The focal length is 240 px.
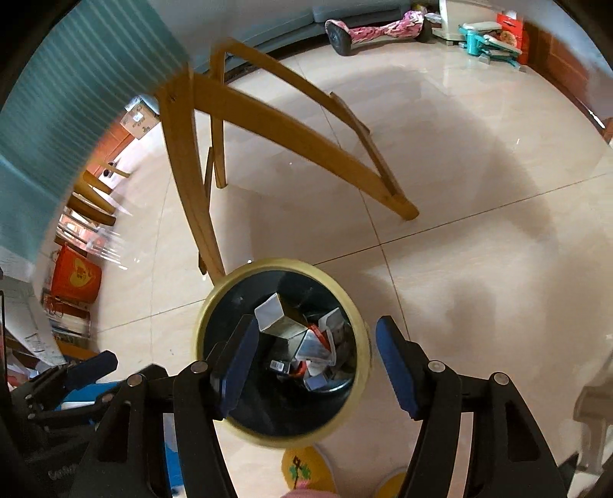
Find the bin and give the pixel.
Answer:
[284,353]

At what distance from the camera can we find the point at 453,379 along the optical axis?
70mm

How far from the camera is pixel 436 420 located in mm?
54
